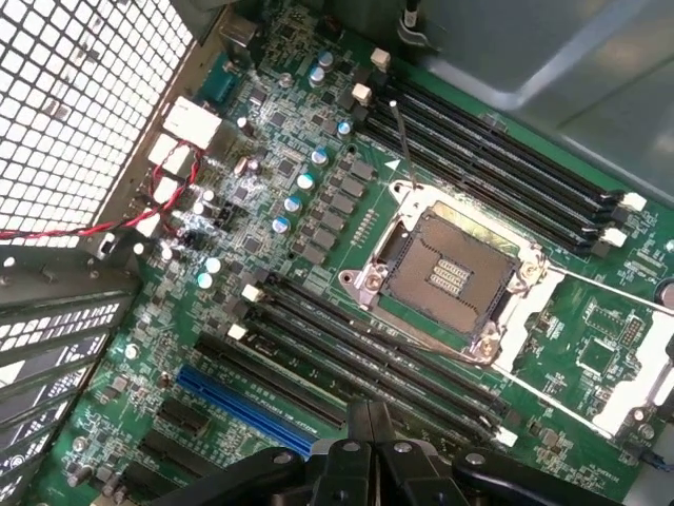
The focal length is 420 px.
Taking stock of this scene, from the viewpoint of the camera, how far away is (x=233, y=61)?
226mm

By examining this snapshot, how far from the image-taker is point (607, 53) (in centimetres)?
15.3

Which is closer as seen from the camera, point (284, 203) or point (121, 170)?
point (121, 170)

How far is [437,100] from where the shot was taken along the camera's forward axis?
22.2 centimetres

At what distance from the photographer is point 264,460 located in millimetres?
97

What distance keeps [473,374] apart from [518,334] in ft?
0.11

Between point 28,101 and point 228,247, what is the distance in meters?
0.12

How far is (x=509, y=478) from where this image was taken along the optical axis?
0.297ft

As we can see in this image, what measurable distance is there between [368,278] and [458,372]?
0.237ft

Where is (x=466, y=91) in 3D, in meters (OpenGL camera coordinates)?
(0.071, 0.091, -0.226)

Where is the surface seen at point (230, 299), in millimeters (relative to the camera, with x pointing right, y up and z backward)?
(-57, -23, -223)

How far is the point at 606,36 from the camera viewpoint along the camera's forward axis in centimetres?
14.6

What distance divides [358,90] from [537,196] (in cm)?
11.1

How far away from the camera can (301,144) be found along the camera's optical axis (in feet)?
0.75

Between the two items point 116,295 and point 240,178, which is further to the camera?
point 240,178

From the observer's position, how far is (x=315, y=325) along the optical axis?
0.22 metres

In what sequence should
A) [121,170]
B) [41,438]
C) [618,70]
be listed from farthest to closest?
[41,438] > [121,170] > [618,70]
